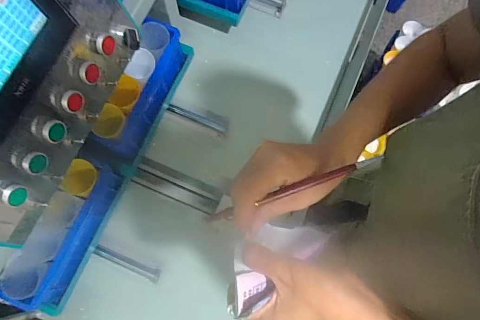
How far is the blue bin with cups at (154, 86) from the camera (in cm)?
64.1
